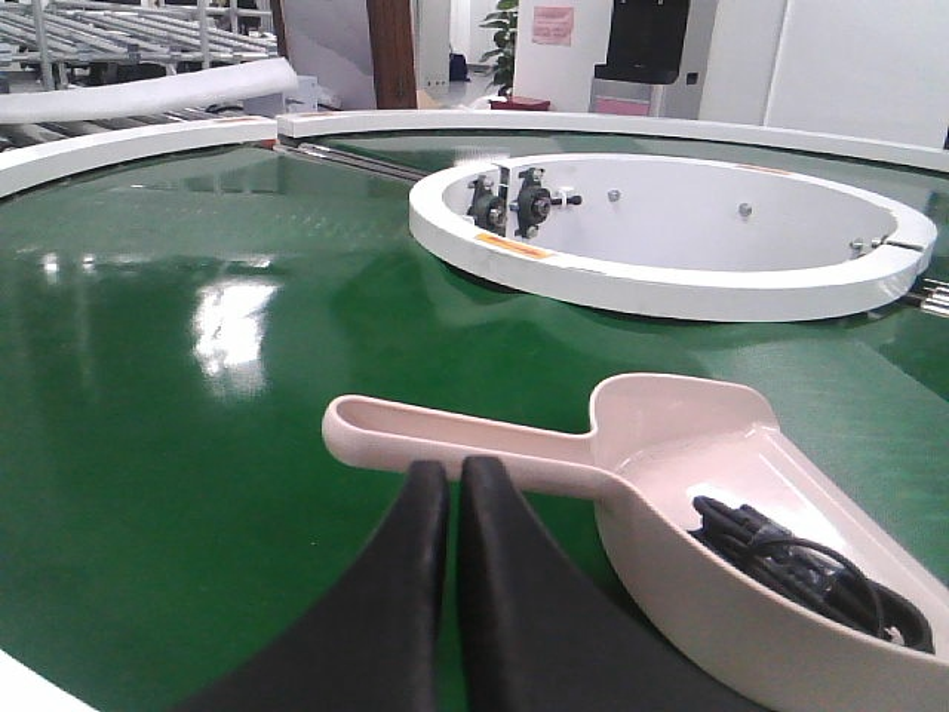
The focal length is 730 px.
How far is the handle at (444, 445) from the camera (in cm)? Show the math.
Real size ≈ 11.9 cm
Edge pixels: (322, 424), (611, 474)
Apparent size = sqrt((611 - 322)^2 + (474 - 424)^2) = 293 px
Distance = focal length * real size / apparent size = 730 * 11.9 / 293 = 29.6 cm
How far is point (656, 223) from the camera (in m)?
1.151
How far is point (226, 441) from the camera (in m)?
0.431
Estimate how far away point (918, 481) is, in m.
0.422
